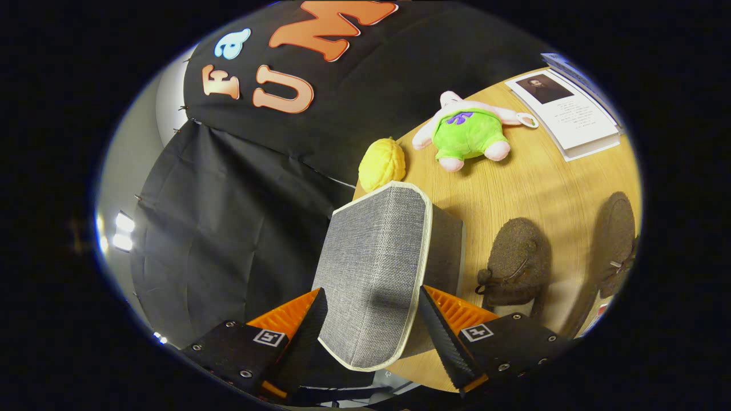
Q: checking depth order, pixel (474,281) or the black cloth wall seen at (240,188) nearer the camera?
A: pixel (474,281)
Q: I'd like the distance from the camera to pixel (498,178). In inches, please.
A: 10.9 in
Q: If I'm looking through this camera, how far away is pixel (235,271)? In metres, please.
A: 0.728 m
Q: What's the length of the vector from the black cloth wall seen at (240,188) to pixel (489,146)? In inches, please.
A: 41.5 in
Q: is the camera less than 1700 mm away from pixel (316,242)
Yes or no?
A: yes
